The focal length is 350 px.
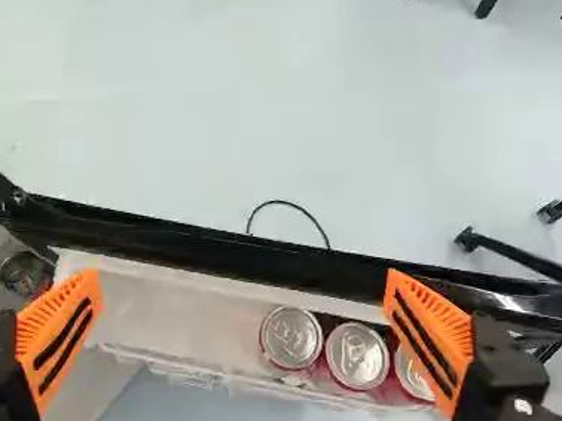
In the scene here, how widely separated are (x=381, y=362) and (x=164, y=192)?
3.417ft

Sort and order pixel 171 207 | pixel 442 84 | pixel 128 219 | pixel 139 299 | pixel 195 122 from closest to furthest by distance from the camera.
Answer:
pixel 128 219 < pixel 139 299 < pixel 171 207 < pixel 195 122 < pixel 442 84

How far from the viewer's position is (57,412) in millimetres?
750

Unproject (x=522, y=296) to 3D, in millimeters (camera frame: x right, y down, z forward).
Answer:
(176, 63, 281)

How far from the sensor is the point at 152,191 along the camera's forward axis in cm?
121.0

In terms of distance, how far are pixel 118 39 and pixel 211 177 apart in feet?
2.951

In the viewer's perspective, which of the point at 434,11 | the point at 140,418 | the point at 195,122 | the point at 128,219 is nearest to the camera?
the point at 128,219

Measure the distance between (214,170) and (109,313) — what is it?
931mm

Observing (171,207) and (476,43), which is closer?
(171,207)

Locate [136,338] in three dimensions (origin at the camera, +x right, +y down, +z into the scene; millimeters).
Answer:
(-163, 143, 387)

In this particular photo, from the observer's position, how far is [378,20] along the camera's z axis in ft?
5.787

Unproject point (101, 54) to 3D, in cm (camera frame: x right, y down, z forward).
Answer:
(-80.7, -70.5, 150.4)

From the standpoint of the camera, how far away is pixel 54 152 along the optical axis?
1.244 metres

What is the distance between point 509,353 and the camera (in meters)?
0.131

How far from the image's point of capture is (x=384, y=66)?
1607mm

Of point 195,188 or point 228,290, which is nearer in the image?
point 228,290

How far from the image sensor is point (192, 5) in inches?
67.60

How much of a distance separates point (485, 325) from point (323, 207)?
110.8 cm

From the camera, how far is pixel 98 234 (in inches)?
10.73

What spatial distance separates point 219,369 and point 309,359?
0.414 feet

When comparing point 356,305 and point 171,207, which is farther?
point 171,207

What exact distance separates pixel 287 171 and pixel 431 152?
55.7 centimetres

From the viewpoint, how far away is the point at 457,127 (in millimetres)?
1473
